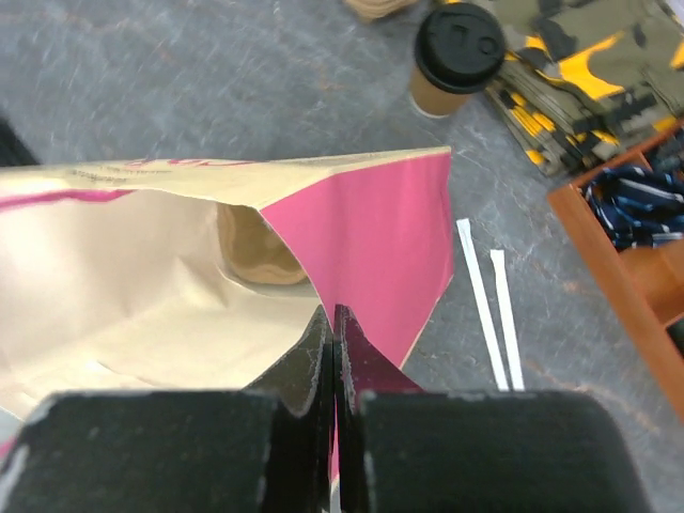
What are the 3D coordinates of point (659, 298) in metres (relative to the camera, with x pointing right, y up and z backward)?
(0.362, -0.047, -0.468)

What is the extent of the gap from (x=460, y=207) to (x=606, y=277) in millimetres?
175

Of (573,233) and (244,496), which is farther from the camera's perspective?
(573,233)

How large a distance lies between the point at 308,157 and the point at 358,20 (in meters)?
0.179

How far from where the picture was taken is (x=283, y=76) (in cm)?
47.8

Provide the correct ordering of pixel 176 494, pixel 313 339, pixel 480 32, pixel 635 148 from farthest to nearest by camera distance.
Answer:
pixel 635 148
pixel 480 32
pixel 313 339
pixel 176 494

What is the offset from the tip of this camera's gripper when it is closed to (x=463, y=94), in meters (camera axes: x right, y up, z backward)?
(0.120, 0.177, -0.250)

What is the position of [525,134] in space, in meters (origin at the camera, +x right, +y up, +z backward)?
(0.209, 0.139, -0.468)

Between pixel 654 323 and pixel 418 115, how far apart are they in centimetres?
33.0

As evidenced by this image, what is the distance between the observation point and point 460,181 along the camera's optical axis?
18.72 inches

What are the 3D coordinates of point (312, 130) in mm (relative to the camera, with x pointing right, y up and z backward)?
(-31, 143, -472)

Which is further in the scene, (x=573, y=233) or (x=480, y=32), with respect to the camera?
(x=573, y=233)

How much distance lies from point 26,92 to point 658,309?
0.740m

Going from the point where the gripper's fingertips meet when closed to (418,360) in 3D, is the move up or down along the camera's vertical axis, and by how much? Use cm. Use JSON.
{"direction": "down", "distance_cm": 9.0}

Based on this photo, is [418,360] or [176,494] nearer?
[176,494]

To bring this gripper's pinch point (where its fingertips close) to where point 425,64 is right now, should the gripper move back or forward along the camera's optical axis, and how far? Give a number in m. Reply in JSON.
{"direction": "forward", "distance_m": 0.243}

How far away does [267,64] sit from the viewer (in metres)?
0.478

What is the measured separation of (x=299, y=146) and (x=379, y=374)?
41.4cm

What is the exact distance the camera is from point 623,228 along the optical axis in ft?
1.414

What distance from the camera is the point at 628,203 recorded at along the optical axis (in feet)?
1.397

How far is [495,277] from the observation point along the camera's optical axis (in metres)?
0.465

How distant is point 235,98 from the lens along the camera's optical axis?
1.547ft

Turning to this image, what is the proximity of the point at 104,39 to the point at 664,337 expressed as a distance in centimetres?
68.3

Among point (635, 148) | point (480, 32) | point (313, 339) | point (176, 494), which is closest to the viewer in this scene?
point (176, 494)

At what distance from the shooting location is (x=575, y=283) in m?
0.470

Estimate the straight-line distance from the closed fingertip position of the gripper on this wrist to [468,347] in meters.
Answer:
0.346

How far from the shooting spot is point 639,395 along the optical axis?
0.460m
